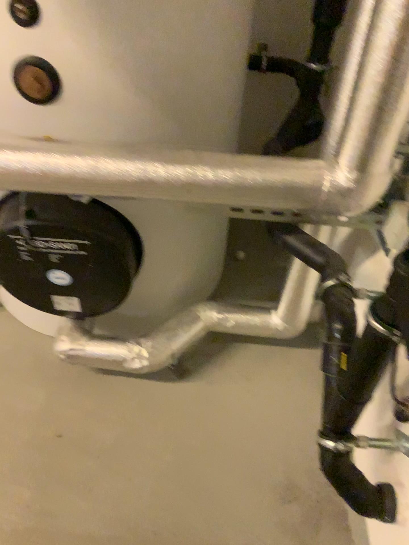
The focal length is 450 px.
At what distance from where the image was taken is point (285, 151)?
5.31 feet

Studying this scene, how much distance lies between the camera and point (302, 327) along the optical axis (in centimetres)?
163

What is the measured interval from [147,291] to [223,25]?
2.72ft

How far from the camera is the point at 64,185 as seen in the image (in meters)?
0.96

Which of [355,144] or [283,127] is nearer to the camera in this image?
[355,144]

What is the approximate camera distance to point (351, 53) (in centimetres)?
80

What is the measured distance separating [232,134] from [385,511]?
3.33 ft

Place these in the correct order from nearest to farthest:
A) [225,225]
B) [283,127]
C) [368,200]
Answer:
[368,200], [283,127], [225,225]

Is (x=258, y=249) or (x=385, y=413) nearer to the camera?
(x=385, y=413)

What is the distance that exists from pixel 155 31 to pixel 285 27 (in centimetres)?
119

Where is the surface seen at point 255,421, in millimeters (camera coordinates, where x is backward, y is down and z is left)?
(-1404, 479, -161)

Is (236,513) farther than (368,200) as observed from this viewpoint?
Yes

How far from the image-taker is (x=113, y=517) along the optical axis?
1184 mm

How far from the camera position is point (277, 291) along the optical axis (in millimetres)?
1804

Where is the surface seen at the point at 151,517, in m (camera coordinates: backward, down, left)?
(-1.19, 0.66, 0.14)

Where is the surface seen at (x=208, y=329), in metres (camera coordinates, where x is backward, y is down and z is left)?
(-1.52, 0.21, -0.02)

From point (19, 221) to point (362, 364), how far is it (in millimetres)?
854

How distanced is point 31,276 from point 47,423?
45 centimetres

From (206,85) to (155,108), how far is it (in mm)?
154

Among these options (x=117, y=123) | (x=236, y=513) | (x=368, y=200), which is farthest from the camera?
(x=236, y=513)

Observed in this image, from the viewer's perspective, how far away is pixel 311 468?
51.5 inches

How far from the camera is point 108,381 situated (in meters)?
1.48

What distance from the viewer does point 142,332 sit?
1559mm
